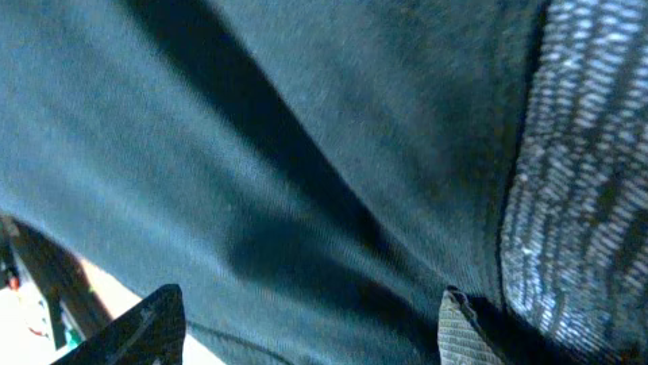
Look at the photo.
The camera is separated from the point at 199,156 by thirteen centimetres.
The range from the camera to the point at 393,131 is nine centimetres.
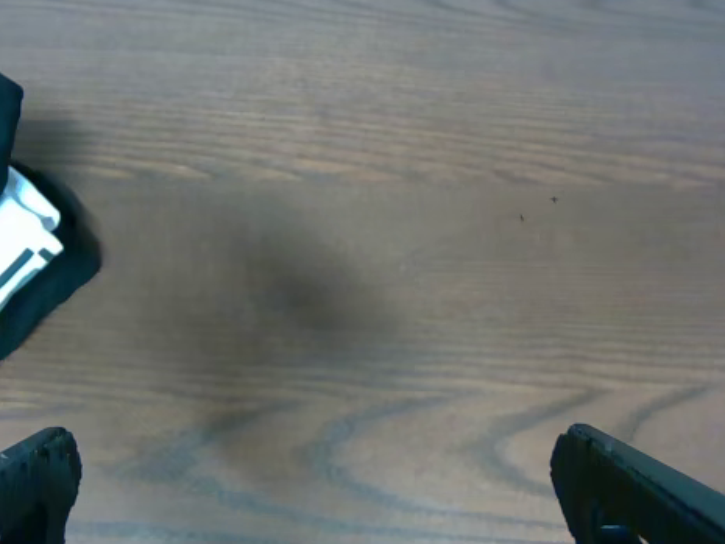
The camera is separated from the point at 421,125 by forty-six centimetres.
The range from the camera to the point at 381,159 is forty-three centimetres.
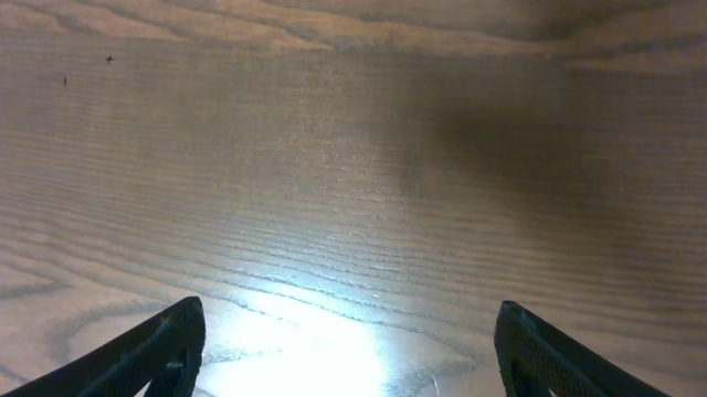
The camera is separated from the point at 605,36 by twenty-one centimetres.
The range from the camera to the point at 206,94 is twenty-four centimetres.
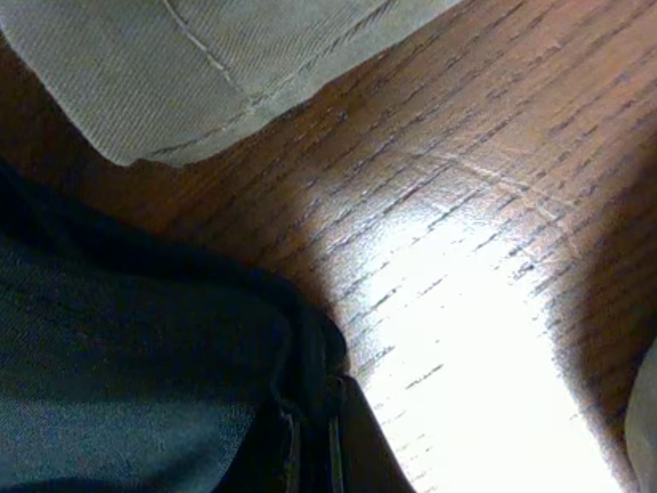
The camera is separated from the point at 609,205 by eight centimetres.
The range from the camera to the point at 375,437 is seven centimetres.
